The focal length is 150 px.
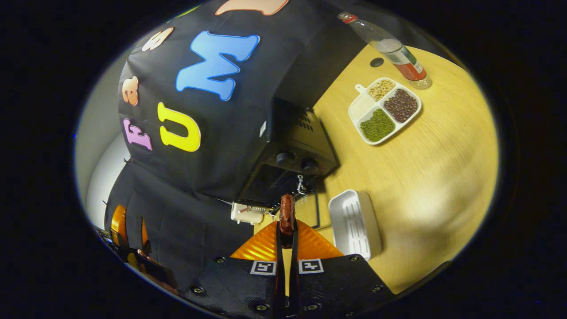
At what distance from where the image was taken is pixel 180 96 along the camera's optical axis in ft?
1.470

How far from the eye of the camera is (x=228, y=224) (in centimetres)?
98.1

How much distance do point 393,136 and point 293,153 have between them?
200mm

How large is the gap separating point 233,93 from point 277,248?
60.5 centimetres

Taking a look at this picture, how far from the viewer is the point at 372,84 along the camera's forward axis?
0.762 feet

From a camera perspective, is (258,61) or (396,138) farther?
(258,61)

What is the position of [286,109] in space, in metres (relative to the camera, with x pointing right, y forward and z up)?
(0.005, 0.366, 0.163)

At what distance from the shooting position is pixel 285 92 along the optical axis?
47.9 cm

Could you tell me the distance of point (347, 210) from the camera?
248 millimetres

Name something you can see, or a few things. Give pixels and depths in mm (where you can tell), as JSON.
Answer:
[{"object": "electric oven", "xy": [297, 146], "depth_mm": 273}, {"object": "pale wooden counter", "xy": [434, 177]}, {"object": "clear plastic bottle", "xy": [387, 46]}, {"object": "white ribbed tray", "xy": [354, 223], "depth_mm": 220}, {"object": "white divided dish", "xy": [384, 110], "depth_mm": 207}]

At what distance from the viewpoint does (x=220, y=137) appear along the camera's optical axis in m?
0.648

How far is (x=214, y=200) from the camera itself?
3.067ft

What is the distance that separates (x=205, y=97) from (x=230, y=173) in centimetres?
50.2

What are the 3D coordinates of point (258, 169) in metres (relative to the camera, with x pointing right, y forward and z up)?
(-0.062, 0.326, -0.018)

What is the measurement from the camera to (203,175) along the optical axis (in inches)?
31.64

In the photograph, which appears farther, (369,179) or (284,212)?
(369,179)

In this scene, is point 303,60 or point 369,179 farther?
point 303,60

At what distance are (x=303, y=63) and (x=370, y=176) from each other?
0.447 m
